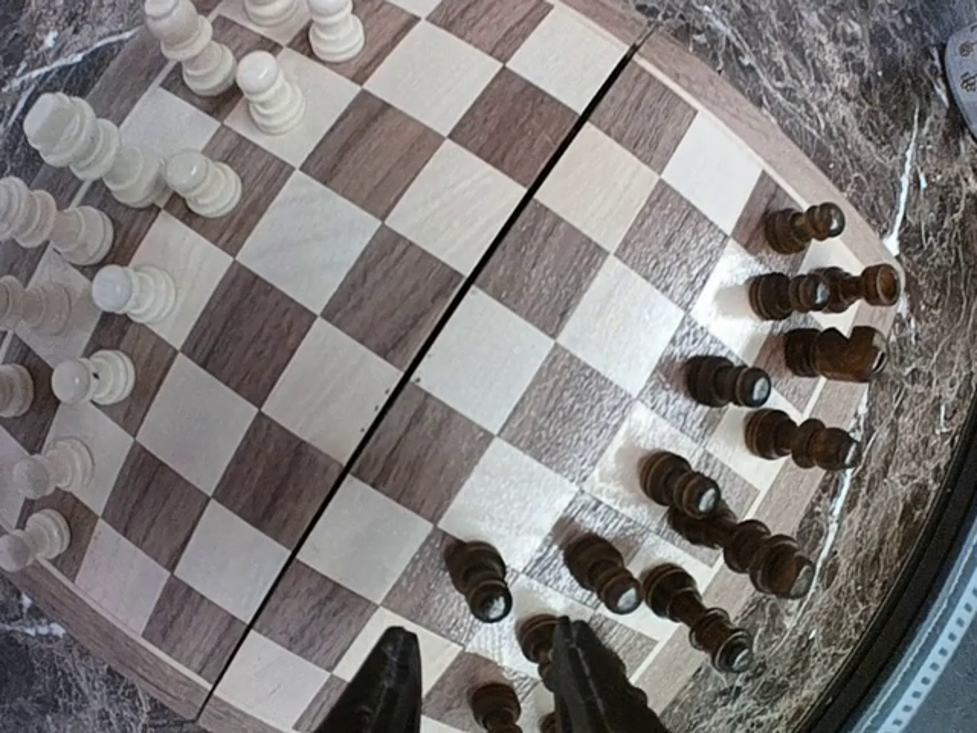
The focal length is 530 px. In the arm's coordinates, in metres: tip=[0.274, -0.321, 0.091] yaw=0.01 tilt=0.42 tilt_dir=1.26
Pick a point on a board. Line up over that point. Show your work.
Board: pixel (438, 321)
Spot straight below the gripper: (467, 576)
Error right in the image ≈ -0.004 m
Error up in the image ≈ 0.065 m
Image right, in the arm's axes = (cos(yaw), sin(yaw)) = (cos(0.01), sin(0.01)) = (1.000, 0.010)
Image up, in the arm's axes = (-sin(yaw), cos(yaw)) = (-0.010, 1.000)
Move = error right × image right + error up × image up = -0.004 × (1.000, 0.010) + 0.065 × (-0.010, 1.000) = (-0.005, 0.065) m
New position = tip + move = (0.274, -0.321) + (-0.005, 0.065) = (0.269, -0.256) m
Distance to move = √((-0.005)² + 0.065²) = 0.065 m
Lined up before moving (within 0.02 m)? 0.065 ≥ 0.02, so no
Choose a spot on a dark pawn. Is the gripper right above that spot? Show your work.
Dark pawn: pixel (673, 596)
Spot straight below the gripper: (467, 576)
Error right in the image ≈ 0.062 m
Error up in the image ≈ -0.017 m
Image right, in the arm's axes = (cos(yaw), sin(yaw)) = (cos(0.01), sin(0.01)) = (1.000, 0.010)
Image up, in the arm's axes = (-sin(yaw), cos(yaw)) = (-0.010, 1.000)
Move = error right × image right + error up × image up = 0.062 × (1.000, 0.010) + (-0.017) × (-0.010, 1.000) = (0.062, -0.016) m
New position = tip + move = (0.274, -0.321) + (0.062, -0.016) = (0.336, -0.337) m
Distance to move = √(0.062² + (-0.016)²) = 0.064 m
Lined up (within 0.02 m)? 0.064 ≥ 0.02, so no
